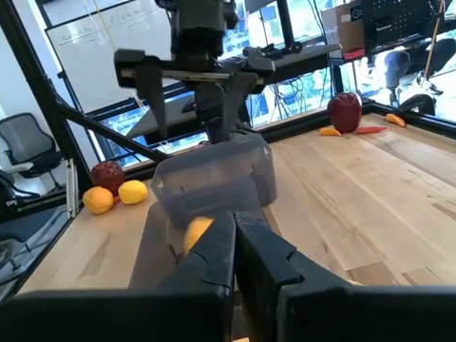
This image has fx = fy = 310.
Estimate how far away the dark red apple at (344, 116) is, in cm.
65.2
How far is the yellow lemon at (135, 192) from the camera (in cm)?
65.3
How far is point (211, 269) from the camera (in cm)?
6.6
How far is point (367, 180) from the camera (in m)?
0.46
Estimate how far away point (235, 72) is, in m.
0.36
